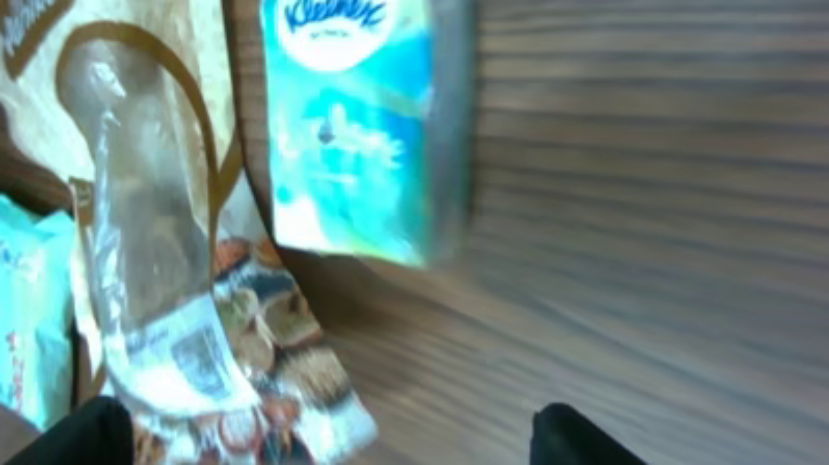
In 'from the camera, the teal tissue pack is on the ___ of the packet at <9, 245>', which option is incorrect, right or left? left
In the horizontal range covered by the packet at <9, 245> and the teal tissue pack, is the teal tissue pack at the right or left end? right
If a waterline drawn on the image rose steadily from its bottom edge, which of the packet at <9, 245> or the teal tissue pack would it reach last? the teal tissue pack
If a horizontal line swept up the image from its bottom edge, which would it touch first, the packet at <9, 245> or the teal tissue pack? the packet
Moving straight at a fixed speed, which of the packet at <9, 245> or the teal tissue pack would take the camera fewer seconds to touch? the teal tissue pack
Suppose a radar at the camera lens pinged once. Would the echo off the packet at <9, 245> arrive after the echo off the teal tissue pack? yes
